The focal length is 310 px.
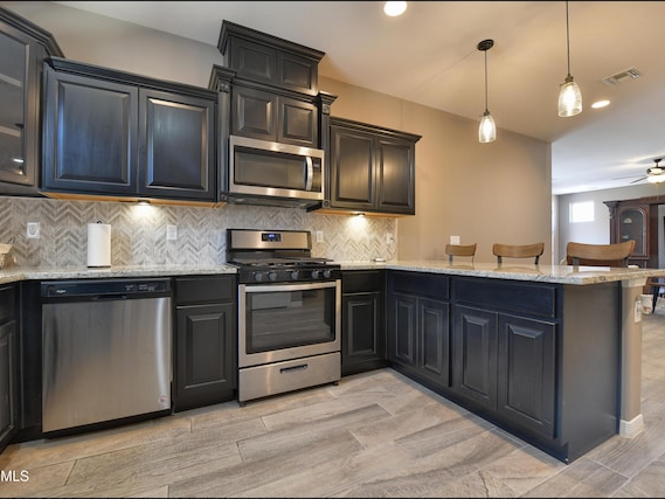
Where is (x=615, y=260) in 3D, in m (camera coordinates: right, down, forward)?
(1.68, 0.06, 1.89)

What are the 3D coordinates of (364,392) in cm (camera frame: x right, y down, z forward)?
(22, 103, 222)

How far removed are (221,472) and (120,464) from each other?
0.50 m

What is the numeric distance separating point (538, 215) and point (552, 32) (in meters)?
3.25

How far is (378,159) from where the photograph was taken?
2791mm

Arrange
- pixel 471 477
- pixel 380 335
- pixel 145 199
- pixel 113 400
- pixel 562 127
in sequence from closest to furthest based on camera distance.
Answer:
1. pixel 471 477
2. pixel 113 400
3. pixel 145 199
4. pixel 380 335
5. pixel 562 127

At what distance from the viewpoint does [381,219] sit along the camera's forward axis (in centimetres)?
323

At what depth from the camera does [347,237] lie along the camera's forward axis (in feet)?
10.0

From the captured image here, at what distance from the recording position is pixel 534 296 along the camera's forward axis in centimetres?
158

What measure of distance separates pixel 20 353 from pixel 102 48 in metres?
1.94

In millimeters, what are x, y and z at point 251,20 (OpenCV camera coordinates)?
(-463, -1308, 1729)

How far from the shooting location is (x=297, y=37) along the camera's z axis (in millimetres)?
2054

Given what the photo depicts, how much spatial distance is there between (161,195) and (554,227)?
5209 mm

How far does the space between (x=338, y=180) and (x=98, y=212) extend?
179cm

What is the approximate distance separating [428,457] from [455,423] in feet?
1.32

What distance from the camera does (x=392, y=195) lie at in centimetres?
289

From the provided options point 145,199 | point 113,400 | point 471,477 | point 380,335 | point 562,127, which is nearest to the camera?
point 471,477

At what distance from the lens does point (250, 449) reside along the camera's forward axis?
5.09 ft

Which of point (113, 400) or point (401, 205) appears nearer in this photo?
point (113, 400)

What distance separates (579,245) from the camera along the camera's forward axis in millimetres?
2099

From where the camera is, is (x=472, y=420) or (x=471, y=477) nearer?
(x=471, y=477)

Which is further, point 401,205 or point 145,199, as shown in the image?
point 401,205

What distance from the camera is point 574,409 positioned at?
1.53 meters
